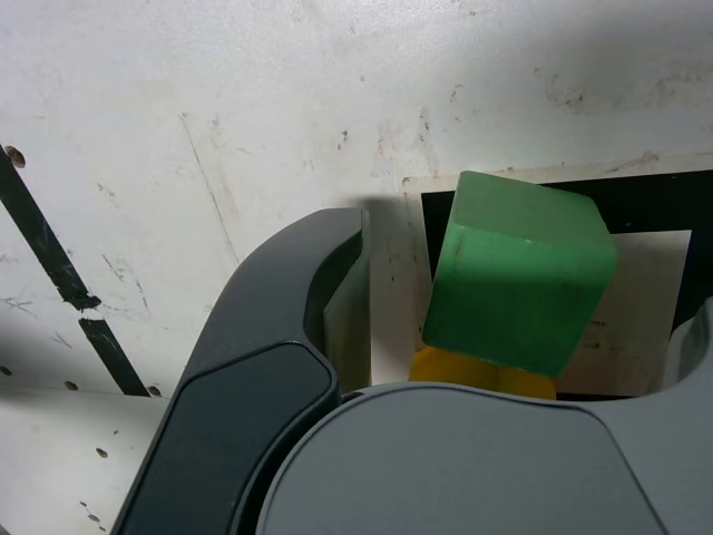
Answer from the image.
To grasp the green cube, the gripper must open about 4 cm.
